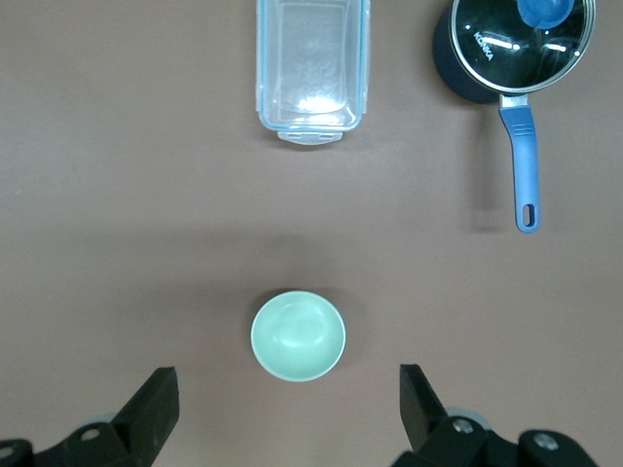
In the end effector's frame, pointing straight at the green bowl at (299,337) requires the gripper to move down.
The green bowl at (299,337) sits 17 inches from the gripper's fingertips.
